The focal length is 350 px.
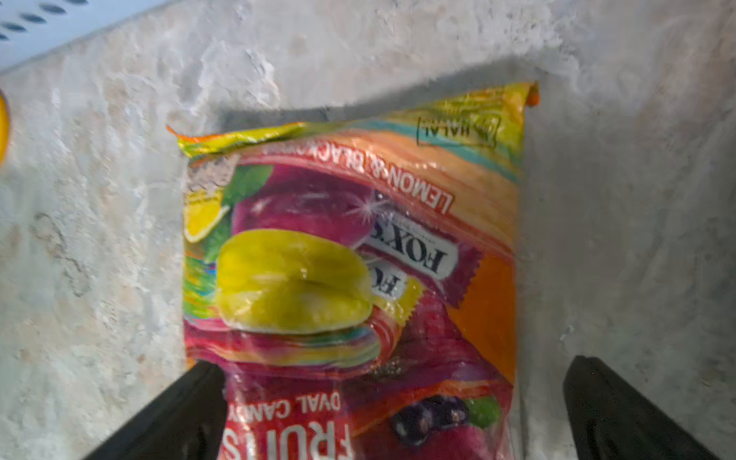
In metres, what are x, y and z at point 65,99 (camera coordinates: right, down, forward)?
(-0.171, -0.069, 0.208)

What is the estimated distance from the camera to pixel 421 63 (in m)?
0.136

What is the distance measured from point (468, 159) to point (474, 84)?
0.037 m

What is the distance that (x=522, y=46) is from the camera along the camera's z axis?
0.408 feet

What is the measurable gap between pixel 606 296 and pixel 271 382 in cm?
11.3

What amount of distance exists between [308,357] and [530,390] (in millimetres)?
75

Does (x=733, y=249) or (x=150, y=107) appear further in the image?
(x=150, y=107)

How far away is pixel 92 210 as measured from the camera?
195mm

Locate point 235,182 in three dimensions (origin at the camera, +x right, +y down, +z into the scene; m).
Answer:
(-0.047, -0.016, 0.130)

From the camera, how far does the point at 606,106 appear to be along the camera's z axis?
0.376ft

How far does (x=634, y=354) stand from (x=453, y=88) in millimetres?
104

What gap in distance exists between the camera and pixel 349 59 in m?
0.147

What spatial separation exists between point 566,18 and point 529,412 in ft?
0.420

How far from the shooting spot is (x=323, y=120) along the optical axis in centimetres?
14.9

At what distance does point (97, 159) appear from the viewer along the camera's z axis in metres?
0.197

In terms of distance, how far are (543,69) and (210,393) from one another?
14.2 cm

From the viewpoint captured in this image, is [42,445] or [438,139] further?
[42,445]

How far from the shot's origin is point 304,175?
121mm

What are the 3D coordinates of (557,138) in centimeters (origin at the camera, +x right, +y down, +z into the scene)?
(6.6, -3.0, 11.9)

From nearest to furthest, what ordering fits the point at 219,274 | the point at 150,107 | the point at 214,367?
the point at 214,367 → the point at 219,274 → the point at 150,107

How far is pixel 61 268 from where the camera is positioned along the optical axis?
0.200 m

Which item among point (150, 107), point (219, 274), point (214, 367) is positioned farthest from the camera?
point (150, 107)
